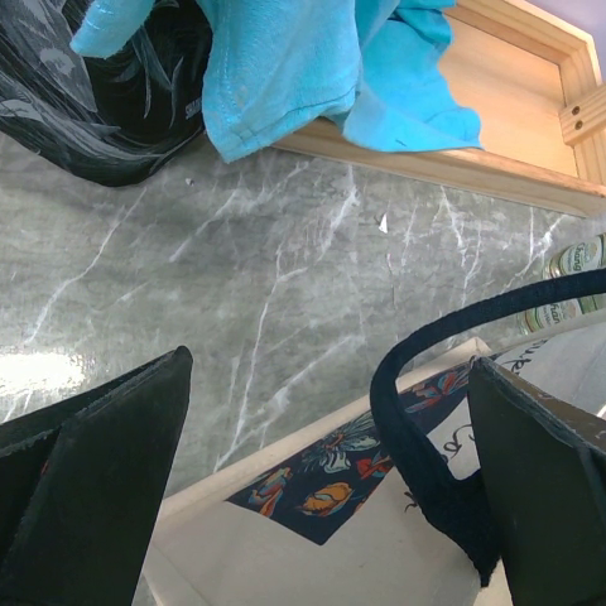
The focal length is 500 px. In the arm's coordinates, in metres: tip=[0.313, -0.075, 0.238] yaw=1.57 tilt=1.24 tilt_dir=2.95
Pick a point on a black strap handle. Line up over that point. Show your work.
Black strap handle: pixel (453, 504)
Where the gripper would land: (176, 418)
Error right in the picture ≈ 0.041 m
Error up in the picture ≈ -0.040 m
Picture right, in the arm's axes = (cos(yaw), sin(yaw)) = (cos(1.57), sin(1.57)) = (0.001, 1.000)
Picture up, in the arm's axes = (-sin(yaw), cos(yaw)) = (-1.000, 0.001)
Move = error right × picture right + error up × picture up = 0.041 × (0.001, 1.000) + (-0.040) × (-1.000, 0.001) = (0.040, 0.041) m
Target = tip + move = (0.313, -0.075) + (0.040, 0.041) = (0.353, -0.034) m
Distance to move = √(0.040² + 0.041²) = 0.057 m
Lined up to begin with (within 0.02 m)? 0.057 ≥ 0.02, so no
